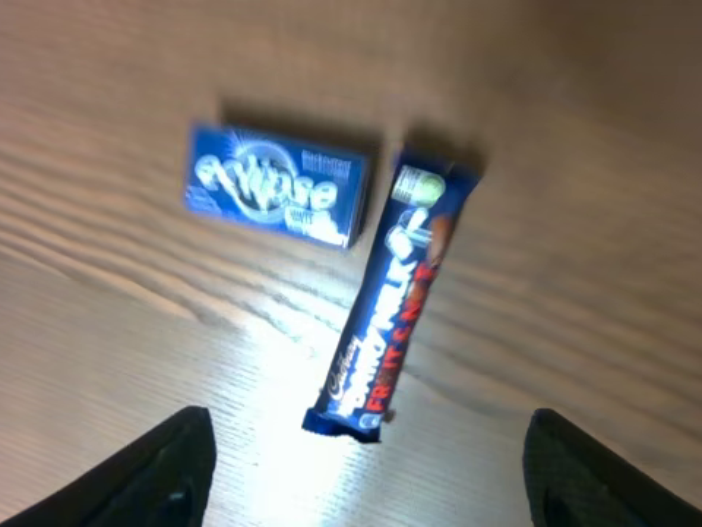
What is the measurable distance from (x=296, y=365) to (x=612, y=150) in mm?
175

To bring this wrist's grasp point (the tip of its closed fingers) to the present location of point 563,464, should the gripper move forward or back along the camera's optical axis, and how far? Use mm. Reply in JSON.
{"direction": "back", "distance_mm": 20}

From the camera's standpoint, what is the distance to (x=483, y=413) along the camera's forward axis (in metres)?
0.227

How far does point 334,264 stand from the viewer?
22.6 centimetres

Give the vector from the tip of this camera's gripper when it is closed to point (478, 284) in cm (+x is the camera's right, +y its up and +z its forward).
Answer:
(5.6, 2.4, 11.9)

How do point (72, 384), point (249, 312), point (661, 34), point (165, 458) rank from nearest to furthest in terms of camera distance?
point (165, 458) < point (661, 34) < point (249, 312) < point (72, 384)

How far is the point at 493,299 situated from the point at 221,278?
132 millimetres

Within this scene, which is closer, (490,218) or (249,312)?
(490,218)

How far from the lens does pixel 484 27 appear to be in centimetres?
19.1

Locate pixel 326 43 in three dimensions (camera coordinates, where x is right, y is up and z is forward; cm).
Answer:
(-1.0, 9.5, 20.6)

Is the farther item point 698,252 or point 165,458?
point 698,252

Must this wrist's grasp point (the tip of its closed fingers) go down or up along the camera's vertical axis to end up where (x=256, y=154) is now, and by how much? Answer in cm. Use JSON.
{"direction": "up", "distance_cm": 7.9}

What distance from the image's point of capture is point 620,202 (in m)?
0.195

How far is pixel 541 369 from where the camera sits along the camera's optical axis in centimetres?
21.7

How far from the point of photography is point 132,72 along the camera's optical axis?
22.7 centimetres

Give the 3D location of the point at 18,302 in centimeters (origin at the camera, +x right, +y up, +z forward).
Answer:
(-18.7, -2.2, 27.1)

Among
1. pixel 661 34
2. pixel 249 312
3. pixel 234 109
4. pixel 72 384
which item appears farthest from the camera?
pixel 72 384

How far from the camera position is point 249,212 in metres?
0.204

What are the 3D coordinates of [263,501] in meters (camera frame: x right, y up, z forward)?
(-0.049, -0.133, 0.266)

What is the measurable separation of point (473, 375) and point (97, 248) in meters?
0.203

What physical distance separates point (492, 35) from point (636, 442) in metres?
0.193

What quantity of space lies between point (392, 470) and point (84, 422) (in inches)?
7.15

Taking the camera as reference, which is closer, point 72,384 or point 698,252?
point 698,252

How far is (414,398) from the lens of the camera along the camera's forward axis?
23.3cm

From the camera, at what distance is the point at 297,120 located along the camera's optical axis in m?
0.215

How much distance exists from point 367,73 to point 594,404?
0.181m

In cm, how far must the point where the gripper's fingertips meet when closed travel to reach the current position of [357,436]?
13.7
